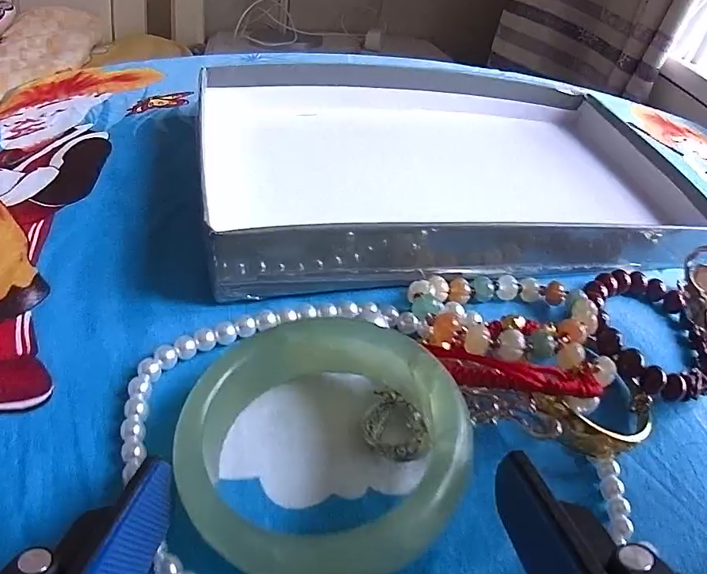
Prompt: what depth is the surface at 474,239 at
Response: 180 mm

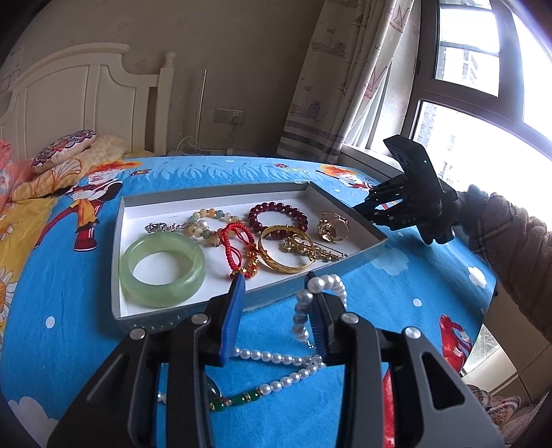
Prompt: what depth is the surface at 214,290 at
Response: 168 mm

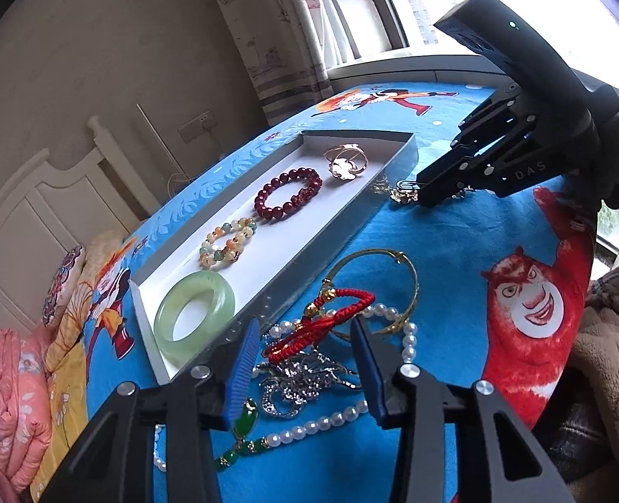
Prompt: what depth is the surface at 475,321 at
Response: 117 mm

